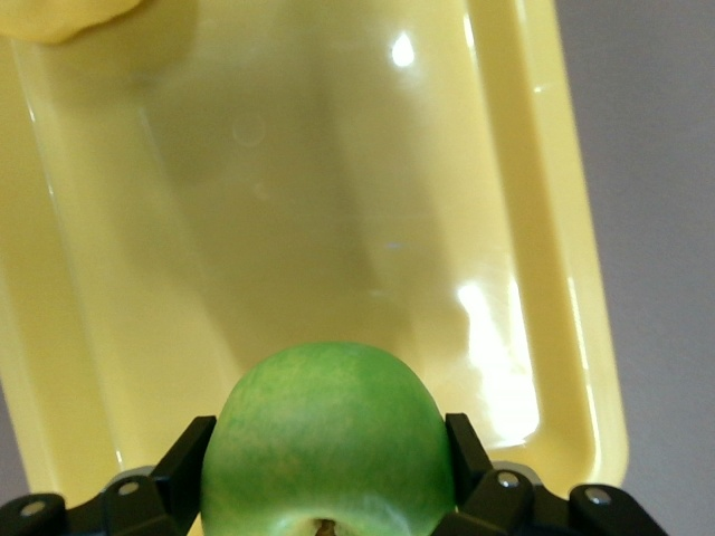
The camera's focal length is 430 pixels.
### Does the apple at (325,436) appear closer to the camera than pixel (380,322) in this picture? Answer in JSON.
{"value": true}

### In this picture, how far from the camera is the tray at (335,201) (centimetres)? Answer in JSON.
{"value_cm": 19.6}

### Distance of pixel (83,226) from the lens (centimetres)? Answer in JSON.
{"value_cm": 21.1}

